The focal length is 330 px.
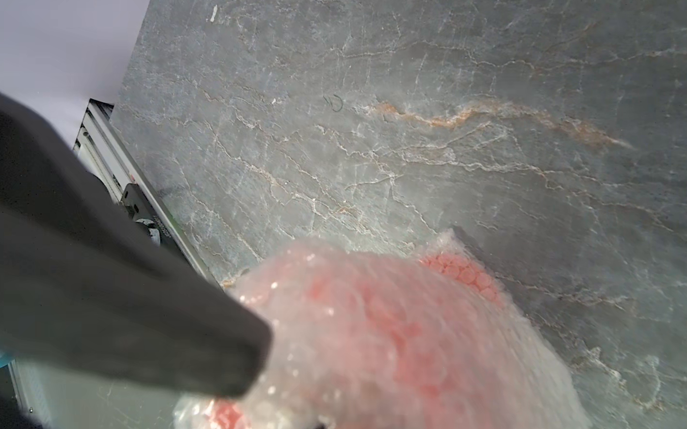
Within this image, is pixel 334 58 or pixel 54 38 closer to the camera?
pixel 334 58

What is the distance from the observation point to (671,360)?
17.0cm

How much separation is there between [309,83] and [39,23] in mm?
435

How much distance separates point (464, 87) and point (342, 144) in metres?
0.11

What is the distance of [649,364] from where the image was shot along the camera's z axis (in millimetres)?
174

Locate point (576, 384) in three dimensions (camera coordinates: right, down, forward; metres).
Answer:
(0.138, 0.094, 0.191)

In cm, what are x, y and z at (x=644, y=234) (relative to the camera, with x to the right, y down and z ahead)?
(16.7, 1.1, 17.9)

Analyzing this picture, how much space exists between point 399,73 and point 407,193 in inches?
3.56

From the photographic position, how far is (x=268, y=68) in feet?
1.12

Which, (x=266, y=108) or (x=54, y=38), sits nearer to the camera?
(x=266, y=108)

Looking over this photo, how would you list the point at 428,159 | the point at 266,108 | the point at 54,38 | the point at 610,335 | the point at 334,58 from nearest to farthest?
the point at 610,335 < the point at 428,159 < the point at 334,58 < the point at 266,108 < the point at 54,38

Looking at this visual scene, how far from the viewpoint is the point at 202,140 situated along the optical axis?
0.39 m

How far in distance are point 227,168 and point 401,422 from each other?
0.33m

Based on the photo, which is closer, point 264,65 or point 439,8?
point 439,8

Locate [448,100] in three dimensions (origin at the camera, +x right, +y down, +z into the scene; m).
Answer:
(0.078, -0.079, 0.240)

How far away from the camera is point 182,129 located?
1.358 ft

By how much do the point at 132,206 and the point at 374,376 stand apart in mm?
477

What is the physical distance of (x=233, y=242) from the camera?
35.3 cm

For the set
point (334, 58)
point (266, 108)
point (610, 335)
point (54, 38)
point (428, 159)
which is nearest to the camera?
point (610, 335)

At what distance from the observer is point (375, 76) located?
273 millimetres

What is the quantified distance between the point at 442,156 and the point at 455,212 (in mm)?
39

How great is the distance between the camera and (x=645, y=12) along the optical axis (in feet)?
0.60

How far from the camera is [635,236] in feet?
0.59
